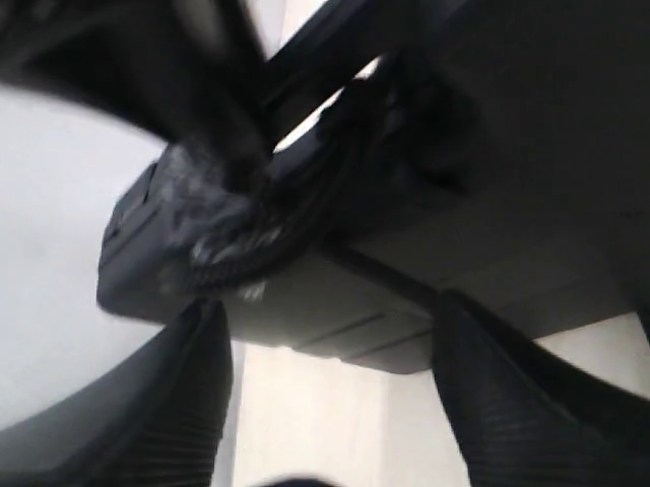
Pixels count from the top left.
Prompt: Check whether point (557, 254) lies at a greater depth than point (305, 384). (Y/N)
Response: N

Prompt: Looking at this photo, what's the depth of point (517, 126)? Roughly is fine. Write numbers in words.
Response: thirteen centimetres

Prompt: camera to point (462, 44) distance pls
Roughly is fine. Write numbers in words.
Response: eleven centimetres

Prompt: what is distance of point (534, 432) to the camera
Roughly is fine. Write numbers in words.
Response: seven centimetres

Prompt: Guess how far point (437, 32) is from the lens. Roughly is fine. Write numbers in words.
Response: ten centimetres

